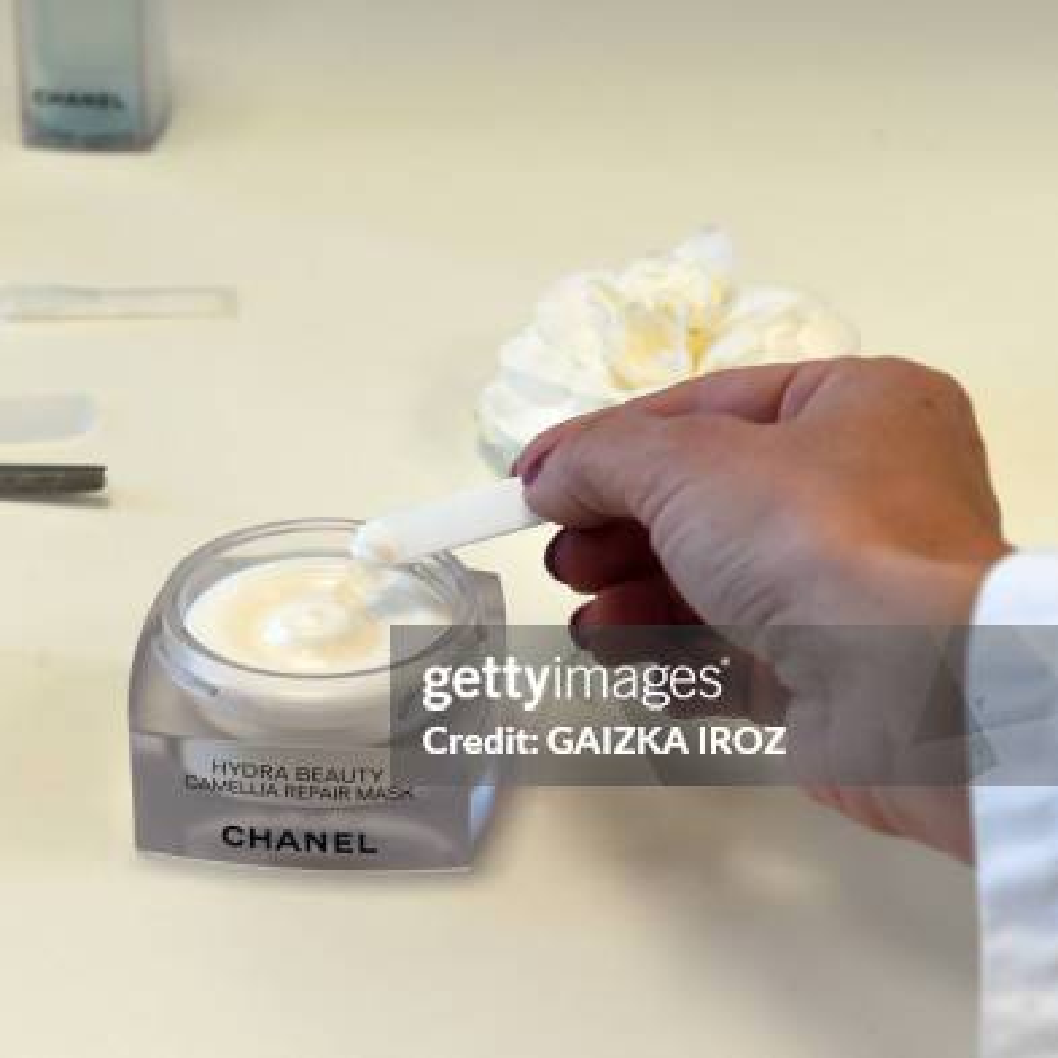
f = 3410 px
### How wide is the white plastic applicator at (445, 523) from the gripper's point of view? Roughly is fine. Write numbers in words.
one centimetre

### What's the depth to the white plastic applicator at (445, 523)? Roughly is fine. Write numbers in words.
sixty-three centimetres

